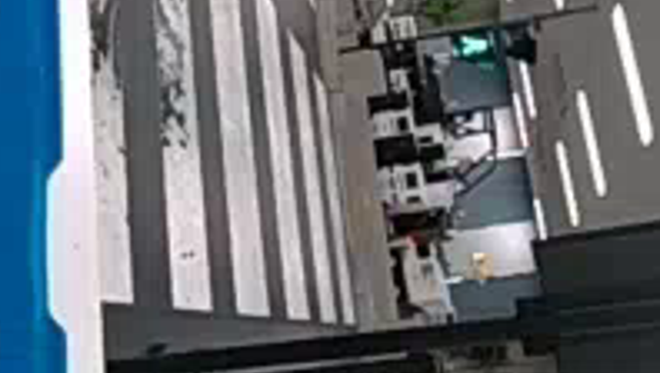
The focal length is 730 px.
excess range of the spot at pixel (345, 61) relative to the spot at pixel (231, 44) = 3.31 meters
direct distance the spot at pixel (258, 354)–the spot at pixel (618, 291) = 0.74 meters
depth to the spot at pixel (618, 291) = 1.50 meters
